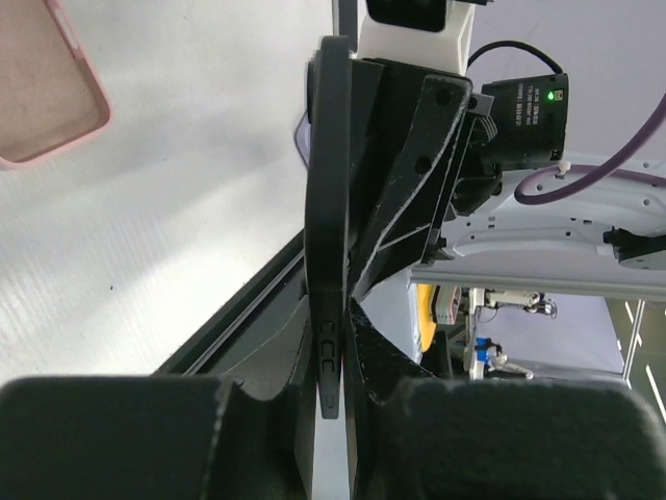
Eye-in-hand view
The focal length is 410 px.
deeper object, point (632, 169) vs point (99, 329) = point (632, 169)
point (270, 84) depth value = 16.2in
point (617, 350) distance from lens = 117.8in
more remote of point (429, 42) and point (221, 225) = point (221, 225)
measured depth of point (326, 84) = 3.9in
